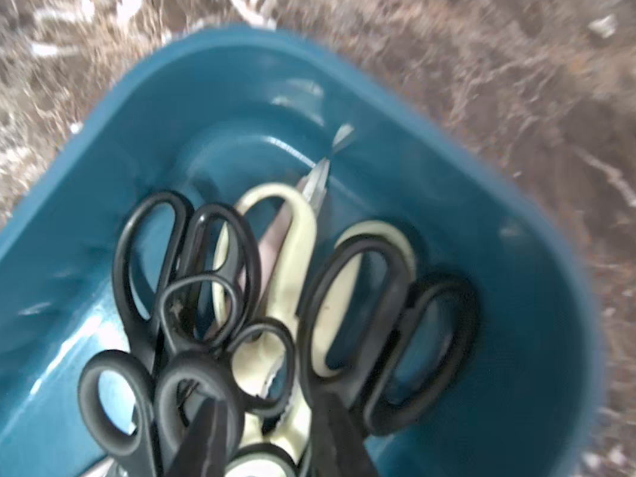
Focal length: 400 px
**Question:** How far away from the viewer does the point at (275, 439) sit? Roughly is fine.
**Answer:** 16 cm.

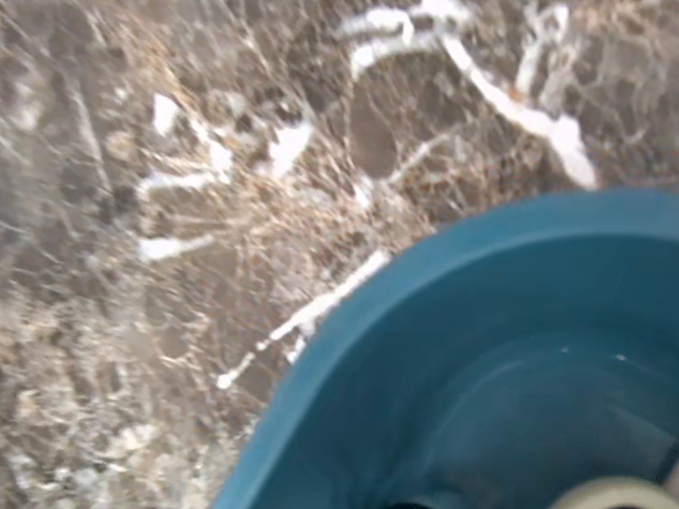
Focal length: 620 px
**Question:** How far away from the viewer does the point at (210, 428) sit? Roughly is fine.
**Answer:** 16 cm.

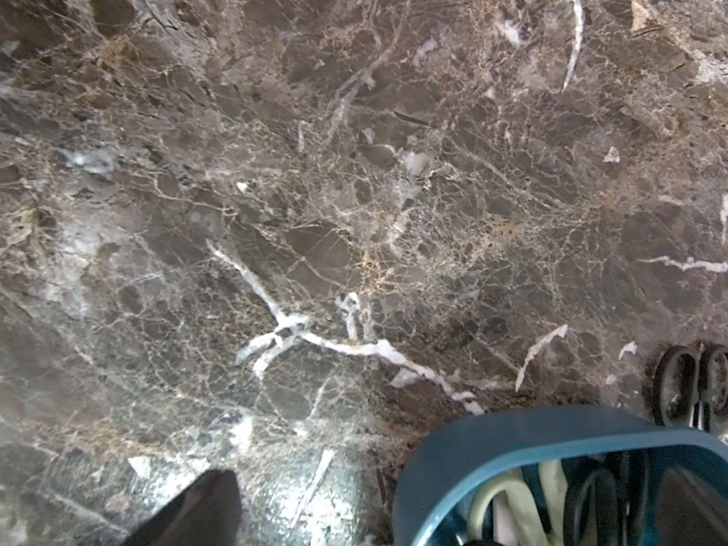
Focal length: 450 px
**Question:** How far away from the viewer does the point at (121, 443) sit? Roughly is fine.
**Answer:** 21 cm.

